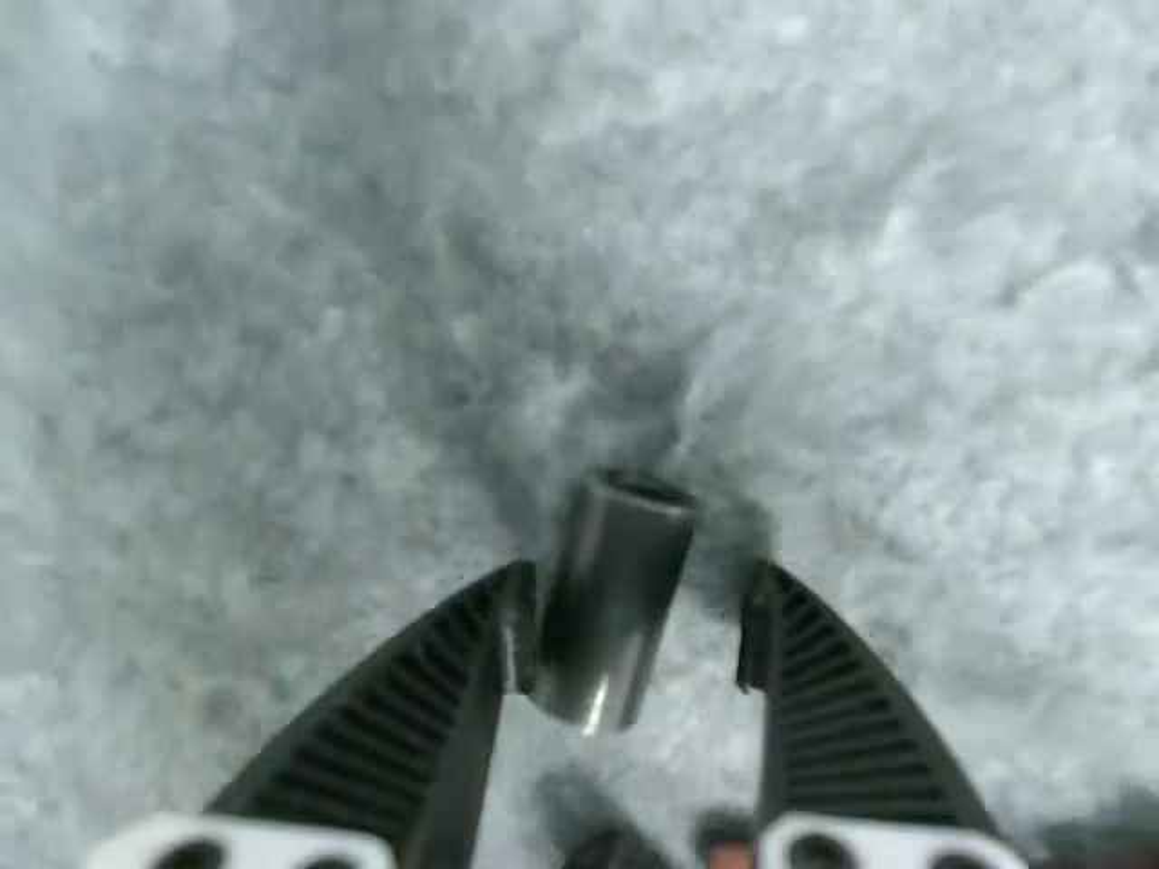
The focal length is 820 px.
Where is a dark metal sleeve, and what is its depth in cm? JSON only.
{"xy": [625, 525], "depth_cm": 11.7}
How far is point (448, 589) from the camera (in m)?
0.135
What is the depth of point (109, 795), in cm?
14.9
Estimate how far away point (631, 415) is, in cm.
12.7
